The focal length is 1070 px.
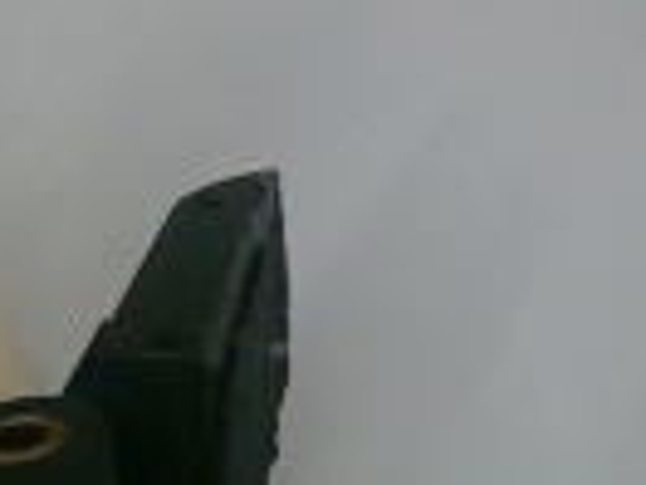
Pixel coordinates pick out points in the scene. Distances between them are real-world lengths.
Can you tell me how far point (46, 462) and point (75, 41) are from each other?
22.1cm

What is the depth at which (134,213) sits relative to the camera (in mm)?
253

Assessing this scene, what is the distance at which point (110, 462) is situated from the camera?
0.227 ft

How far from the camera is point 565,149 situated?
26.3 centimetres

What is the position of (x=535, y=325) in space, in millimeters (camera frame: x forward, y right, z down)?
(241, 49, 19)

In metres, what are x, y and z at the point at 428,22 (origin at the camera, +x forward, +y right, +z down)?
(0.280, 0.028, -0.059)

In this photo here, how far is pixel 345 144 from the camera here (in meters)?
0.262

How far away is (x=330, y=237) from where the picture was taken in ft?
0.821

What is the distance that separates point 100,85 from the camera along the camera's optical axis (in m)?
0.269

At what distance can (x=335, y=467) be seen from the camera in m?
0.226

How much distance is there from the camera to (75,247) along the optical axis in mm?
249

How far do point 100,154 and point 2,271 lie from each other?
0.036 m

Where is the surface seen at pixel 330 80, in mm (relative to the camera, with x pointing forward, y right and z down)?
(271, 2, -41)

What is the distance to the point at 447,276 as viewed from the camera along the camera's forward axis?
24.6 cm
